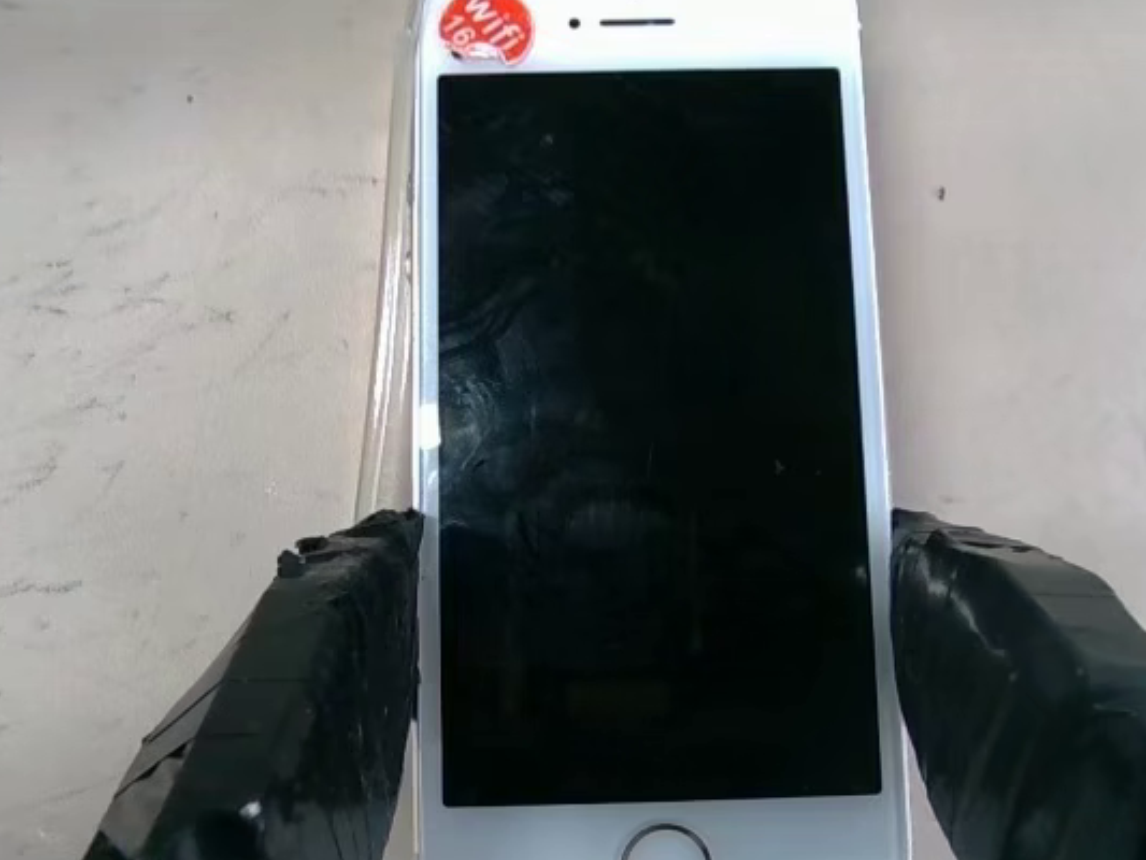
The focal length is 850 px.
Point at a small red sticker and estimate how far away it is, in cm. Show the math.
Pixel: (484, 24)
Opposite edges: (441, 18), (533, 29)
Size in the image = √((533 - 441)² + (29 - 18)²) = 93 px
Real size ≈ 1.1 cm
Distance from the camera = focal length · real size / size in the image = 850 · 1.1 / 93 = 10.1 cm
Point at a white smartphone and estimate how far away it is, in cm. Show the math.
Pixel: (663, 744)
Opposite edges: (415, 455), (884, 450)
Size in the image = √((884 - 415)² + (455 - 450)²) = 469 px
Real size ≈ 5.4 cm
Distance from the camera = focal length · real size / size in the image = 850 · 5.4 / 469 = 9.8 cm
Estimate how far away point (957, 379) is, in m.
0.11
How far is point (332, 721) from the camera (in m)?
0.07
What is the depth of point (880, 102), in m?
0.12
